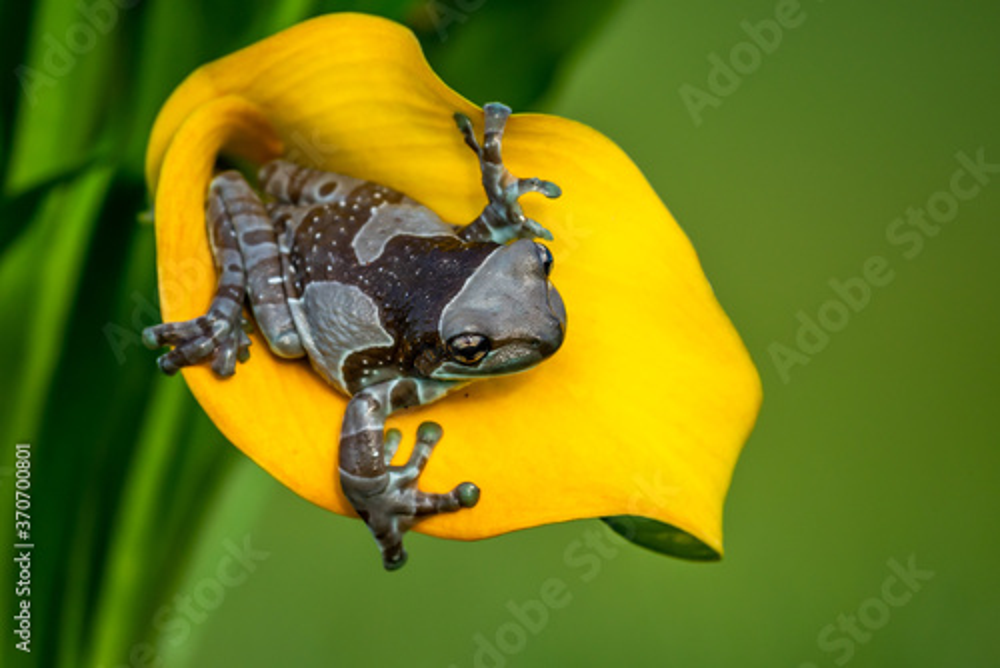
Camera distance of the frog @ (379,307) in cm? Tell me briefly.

I'd say 19.6 centimetres.

